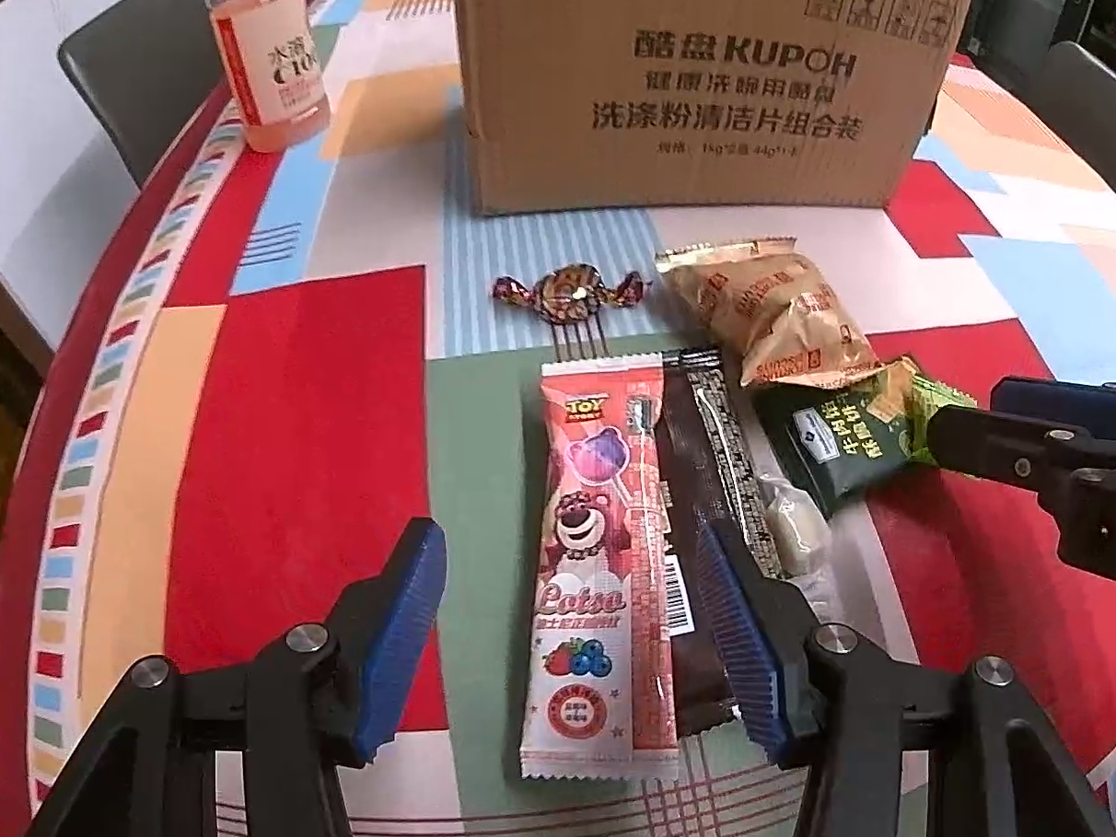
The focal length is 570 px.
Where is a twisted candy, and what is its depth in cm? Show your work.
Position in the image: (569, 296)
Opposite edges: (510, 305), (646, 280)
Span in the image = √((646 - 510)² + (305 - 280)²) = 138 px
Physical span ≈ 5.5 cm
Distance from the camera = focal length · physical span / span in the image = 570 · 5.5 / 138 = 22.7 cm
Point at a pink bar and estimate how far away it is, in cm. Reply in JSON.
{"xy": [592, 571], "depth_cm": 14.4}
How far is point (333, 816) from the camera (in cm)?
4.7
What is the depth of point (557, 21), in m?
0.182
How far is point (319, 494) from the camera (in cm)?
17.9
